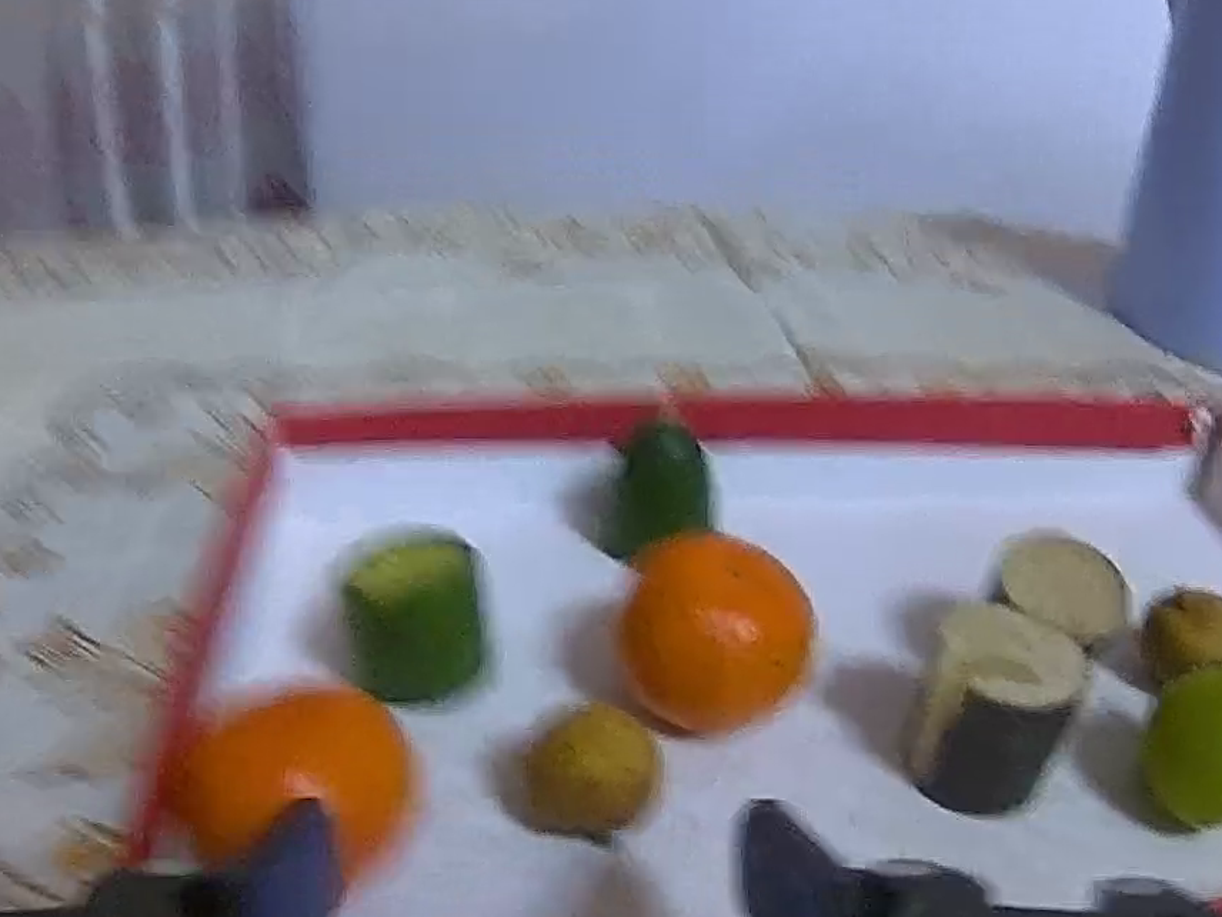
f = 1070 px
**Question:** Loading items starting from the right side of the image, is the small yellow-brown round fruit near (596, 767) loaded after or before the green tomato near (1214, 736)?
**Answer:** After

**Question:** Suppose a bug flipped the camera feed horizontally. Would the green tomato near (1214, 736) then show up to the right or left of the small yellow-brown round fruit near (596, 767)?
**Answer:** Left

